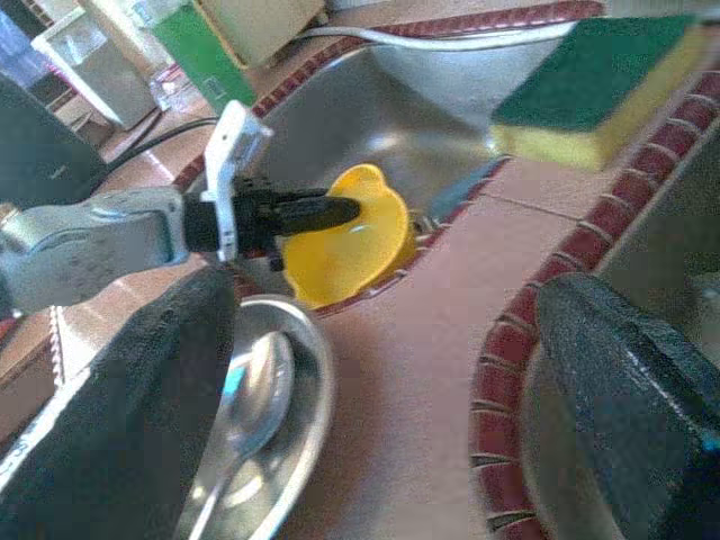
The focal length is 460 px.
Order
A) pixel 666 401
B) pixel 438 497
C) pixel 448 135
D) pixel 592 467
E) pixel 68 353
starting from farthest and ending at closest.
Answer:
1. pixel 448 135
2. pixel 68 353
3. pixel 438 497
4. pixel 592 467
5. pixel 666 401

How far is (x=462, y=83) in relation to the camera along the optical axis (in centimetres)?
46.4

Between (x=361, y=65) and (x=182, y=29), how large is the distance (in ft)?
0.695

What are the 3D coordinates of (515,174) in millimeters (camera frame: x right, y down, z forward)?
(85, -47, 244)

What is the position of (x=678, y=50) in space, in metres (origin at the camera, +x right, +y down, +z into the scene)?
(0.154, -0.102, 0.217)

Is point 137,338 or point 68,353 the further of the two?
point 68,353

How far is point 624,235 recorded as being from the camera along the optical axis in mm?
203

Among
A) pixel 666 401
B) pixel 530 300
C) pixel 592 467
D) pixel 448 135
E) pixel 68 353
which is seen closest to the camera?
pixel 666 401

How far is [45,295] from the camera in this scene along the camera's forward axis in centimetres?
28.0

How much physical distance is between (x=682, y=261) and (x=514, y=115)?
0.116 meters

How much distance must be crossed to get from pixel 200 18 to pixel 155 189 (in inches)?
12.31

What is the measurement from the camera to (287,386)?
0.222m

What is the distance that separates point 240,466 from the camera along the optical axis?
20.4cm

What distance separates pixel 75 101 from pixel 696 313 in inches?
40.83

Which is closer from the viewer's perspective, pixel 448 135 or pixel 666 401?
pixel 666 401

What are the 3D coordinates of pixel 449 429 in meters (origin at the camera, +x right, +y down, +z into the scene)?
(0.035, 0.065, 0.175)

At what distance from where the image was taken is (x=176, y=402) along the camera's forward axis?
0.069m

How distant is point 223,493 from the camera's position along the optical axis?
0.676ft

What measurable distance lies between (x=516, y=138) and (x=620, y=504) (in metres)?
0.202

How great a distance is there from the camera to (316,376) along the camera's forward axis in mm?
205

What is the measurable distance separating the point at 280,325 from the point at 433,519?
11.9cm

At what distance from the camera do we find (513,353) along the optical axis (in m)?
0.186
